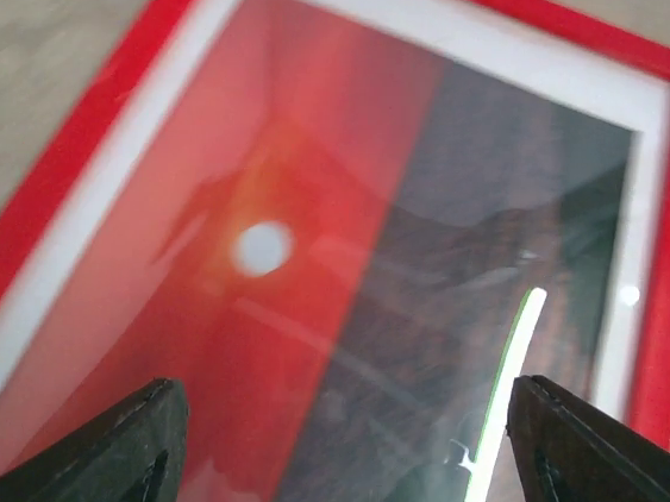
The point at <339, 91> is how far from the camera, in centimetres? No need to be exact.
27
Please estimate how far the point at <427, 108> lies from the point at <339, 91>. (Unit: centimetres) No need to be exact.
5
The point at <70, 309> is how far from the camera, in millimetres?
223
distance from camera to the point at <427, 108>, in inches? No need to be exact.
11
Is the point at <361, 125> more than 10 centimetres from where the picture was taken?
Yes
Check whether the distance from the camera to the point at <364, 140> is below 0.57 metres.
Yes
